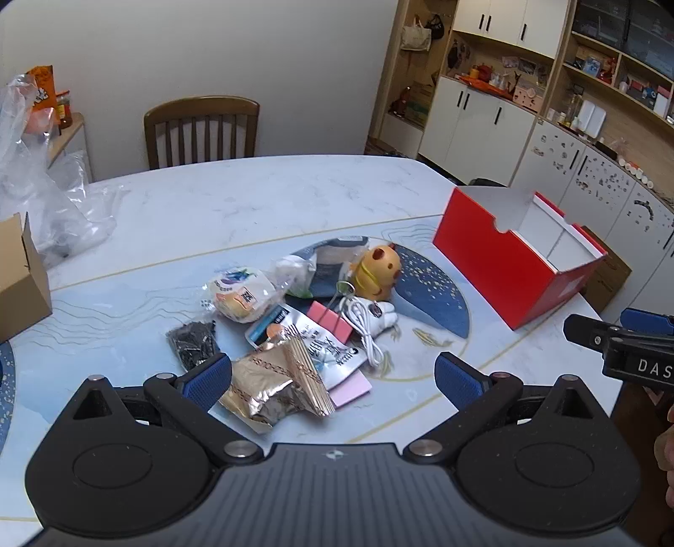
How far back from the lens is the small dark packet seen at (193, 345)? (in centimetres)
The depth is 27 cm.
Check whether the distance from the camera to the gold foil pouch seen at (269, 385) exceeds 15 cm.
Yes
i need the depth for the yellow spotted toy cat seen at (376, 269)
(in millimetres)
Somewhere near 342 mm.
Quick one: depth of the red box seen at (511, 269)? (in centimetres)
It's 38 cm away.
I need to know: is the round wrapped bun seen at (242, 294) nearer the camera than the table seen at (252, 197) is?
Yes
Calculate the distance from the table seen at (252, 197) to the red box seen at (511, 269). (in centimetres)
approx 43 cm
